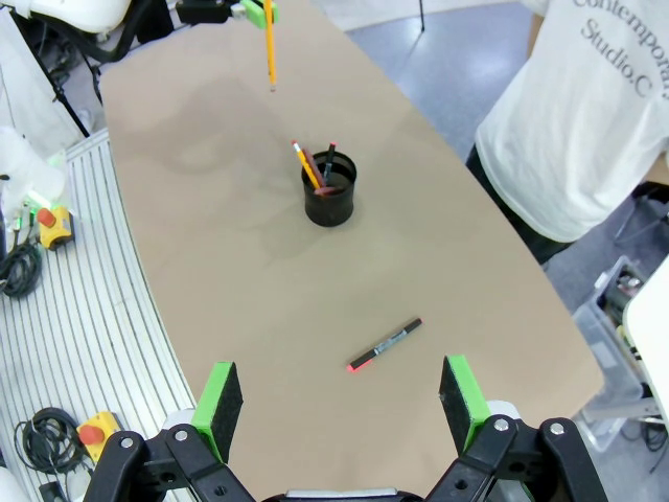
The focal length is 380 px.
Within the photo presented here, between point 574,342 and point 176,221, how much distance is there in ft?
2.383

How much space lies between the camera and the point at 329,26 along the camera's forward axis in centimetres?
83.1

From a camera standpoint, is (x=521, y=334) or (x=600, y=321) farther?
(x=600, y=321)

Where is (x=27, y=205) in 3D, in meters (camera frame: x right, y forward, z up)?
(-0.766, 0.720, 0.137)

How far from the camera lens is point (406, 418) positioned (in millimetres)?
514

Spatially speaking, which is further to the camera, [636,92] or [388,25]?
[388,25]

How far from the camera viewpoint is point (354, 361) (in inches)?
21.35

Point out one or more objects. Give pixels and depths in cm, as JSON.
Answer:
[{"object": "dark red pencil", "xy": [329, 160], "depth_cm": 55.6}]

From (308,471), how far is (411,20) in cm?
275.3

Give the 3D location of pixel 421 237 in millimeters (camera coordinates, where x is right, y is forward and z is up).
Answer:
(144, 619, 37)

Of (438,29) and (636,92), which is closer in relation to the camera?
(636,92)

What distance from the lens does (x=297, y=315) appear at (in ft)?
1.875

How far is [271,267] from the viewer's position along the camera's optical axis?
23.61 inches

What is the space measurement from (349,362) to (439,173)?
0.373 metres

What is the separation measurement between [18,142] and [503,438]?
0.990 meters

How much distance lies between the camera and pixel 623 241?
1634mm

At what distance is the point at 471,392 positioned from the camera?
10.7 cm

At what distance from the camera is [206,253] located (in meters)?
0.608
